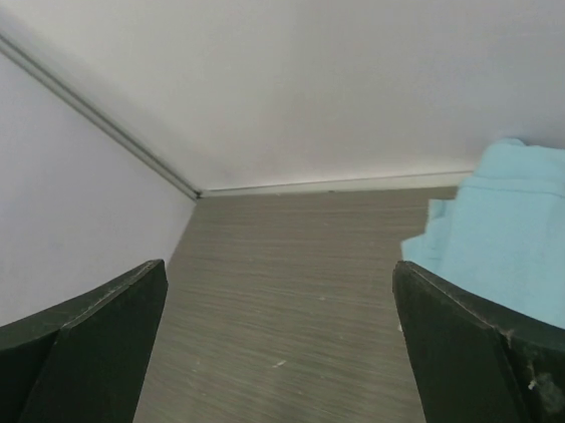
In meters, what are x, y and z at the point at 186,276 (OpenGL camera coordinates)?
(-0.218, -0.147, -0.888)

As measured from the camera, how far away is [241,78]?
631 mm

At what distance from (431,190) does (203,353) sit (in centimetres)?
49.8

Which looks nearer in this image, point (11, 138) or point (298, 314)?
point (298, 314)

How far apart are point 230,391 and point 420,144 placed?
50.6cm

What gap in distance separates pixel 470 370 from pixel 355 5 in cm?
46.0

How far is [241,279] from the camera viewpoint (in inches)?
30.57

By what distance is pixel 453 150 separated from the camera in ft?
1.986

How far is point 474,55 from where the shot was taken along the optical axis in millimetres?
457

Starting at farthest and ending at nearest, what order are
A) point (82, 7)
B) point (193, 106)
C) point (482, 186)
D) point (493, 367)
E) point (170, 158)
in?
point (170, 158) > point (193, 106) > point (82, 7) > point (482, 186) > point (493, 367)

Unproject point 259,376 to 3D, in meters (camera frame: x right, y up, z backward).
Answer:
(-0.037, -0.267, -0.629)

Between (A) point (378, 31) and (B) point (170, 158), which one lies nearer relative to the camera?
(A) point (378, 31)

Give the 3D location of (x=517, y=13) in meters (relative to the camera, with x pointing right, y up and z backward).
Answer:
(0.238, 0.201, -0.401)

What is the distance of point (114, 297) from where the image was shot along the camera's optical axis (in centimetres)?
10.7

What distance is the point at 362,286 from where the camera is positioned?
609 millimetres

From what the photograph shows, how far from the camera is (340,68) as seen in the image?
54.5 cm

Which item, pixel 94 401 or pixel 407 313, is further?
pixel 407 313

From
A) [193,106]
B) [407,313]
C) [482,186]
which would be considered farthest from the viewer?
[193,106]

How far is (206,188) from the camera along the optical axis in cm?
104.8

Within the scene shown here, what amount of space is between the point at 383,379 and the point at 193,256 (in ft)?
1.772

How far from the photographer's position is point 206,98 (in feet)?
2.321

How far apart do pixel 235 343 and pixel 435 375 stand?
630 millimetres

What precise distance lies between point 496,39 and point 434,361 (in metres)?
0.440
